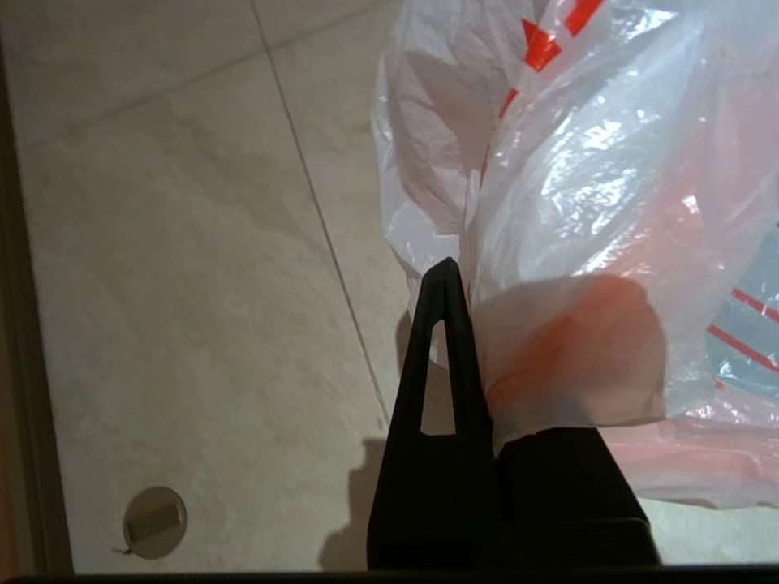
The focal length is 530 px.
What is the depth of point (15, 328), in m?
0.499
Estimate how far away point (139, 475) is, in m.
0.470
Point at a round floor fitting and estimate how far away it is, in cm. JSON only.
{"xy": [153, 521], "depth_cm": 45.7}
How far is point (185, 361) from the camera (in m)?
0.491
